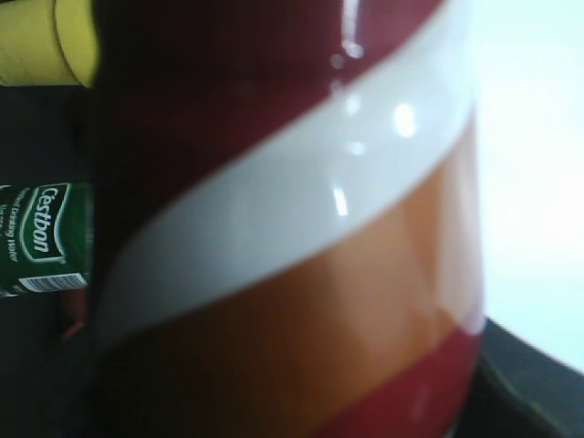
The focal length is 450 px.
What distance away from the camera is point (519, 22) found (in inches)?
14.02

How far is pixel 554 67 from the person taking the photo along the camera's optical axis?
355 millimetres

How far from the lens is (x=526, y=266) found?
0.358 m

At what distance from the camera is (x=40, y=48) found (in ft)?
0.766

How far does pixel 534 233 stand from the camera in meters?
0.358

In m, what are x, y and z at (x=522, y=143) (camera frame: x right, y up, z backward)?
(0.181, 0.047, -0.358)

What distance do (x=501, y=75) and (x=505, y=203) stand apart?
10.1cm

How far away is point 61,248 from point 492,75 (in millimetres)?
328

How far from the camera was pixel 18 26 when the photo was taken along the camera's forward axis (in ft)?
0.769

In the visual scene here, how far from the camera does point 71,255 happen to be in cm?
19.1

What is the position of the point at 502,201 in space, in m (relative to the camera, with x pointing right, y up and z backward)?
(0.166, 0.001, -0.360)

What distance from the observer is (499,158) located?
0.359 metres

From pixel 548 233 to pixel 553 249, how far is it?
0.044 feet

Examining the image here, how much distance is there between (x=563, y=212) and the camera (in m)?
0.356

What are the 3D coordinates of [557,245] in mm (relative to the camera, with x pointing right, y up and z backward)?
(207, -34, -356)
